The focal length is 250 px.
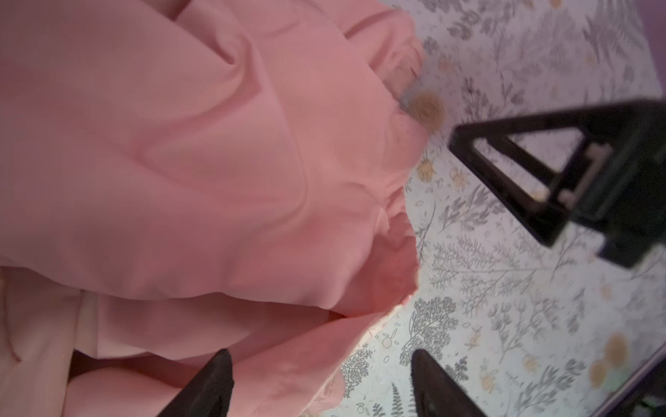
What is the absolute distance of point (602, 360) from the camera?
29.9 centimetres

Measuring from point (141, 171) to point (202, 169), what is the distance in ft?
0.09

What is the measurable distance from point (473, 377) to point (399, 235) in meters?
0.17

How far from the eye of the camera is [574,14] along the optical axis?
0.33m

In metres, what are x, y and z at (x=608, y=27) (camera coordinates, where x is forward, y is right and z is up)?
(0.343, 0.349, 0.214)

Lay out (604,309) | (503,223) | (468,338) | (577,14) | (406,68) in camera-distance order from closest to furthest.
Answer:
(406,68) < (468,338) < (503,223) < (604,309) < (577,14)

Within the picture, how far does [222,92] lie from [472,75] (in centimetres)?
25.8

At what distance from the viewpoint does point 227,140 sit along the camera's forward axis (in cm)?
14.2

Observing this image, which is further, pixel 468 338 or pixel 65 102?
pixel 468 338

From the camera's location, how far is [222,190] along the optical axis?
0.469 ft

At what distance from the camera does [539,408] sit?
0.879ft

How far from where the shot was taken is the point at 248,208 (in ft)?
0.48

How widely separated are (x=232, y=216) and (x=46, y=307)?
0.13 m

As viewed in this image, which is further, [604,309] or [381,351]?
[604,309]

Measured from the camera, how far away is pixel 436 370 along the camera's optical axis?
8.1 centimetres

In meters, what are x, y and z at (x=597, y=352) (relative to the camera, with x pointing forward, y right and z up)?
(0.297, 0.312, -0.158)

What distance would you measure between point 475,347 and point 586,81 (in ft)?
1.08

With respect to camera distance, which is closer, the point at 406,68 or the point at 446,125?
the point at 406,68

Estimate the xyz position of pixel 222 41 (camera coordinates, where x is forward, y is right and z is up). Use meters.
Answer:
(0.145, -0.064, 0.089)

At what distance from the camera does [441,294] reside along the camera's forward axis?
0.799 ft

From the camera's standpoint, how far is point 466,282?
0.25m

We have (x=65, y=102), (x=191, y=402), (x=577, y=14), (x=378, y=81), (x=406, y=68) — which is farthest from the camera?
(x=577, y=14)

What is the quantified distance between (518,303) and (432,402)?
10.23 inches
